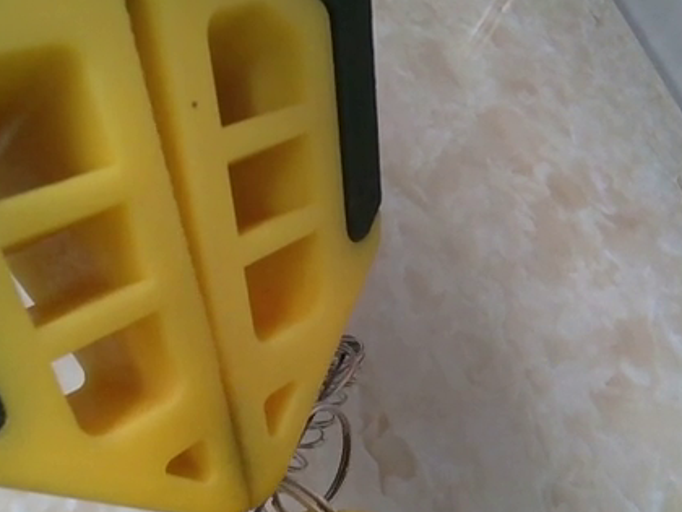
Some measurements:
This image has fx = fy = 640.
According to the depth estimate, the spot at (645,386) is 44.5 centimeters from the camera.
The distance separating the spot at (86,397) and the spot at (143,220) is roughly 2.2 centimeters.
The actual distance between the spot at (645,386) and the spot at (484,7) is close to 37.2 centimeters.
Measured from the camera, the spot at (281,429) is 7.8 centimeters away.
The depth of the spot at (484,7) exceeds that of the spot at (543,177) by 9.6 centimeters.
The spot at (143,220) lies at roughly 5.7 centimeters from the camera.
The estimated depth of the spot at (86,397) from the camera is 6.6 centimeters.
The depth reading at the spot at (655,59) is 68.1 centimeters.
